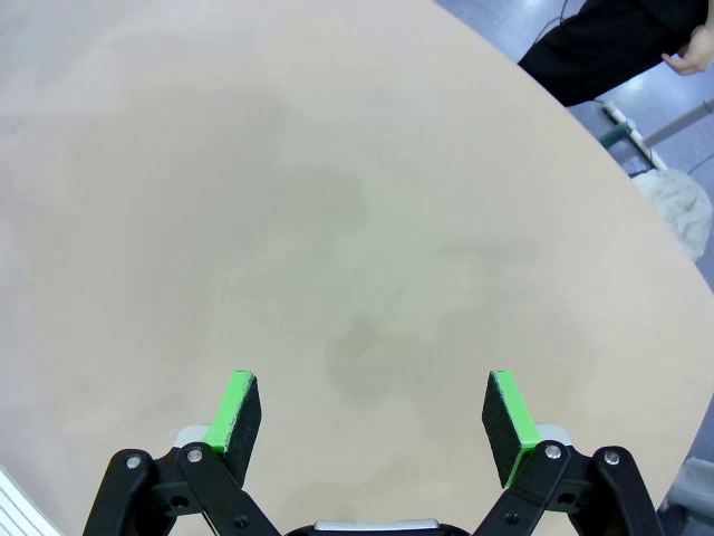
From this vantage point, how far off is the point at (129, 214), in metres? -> 0.270
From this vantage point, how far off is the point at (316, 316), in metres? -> 0.281
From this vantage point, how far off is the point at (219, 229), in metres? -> 0.278
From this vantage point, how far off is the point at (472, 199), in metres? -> 0.311
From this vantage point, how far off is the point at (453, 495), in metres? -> 0.276
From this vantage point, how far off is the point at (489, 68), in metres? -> 0.336
